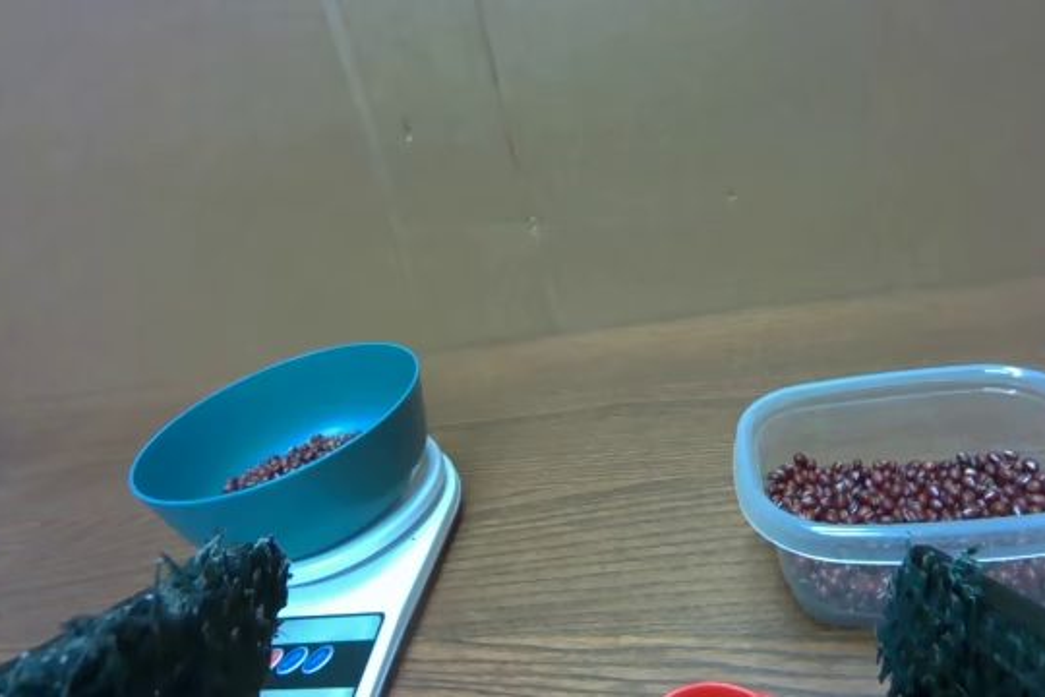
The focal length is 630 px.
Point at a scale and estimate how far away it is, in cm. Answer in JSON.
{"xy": [358, 583], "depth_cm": 34.3}
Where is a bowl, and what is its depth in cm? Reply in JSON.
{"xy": [347, 388], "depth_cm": 44.9}
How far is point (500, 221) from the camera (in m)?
0.617
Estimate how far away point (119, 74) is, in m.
0.606
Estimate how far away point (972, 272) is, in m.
0.569
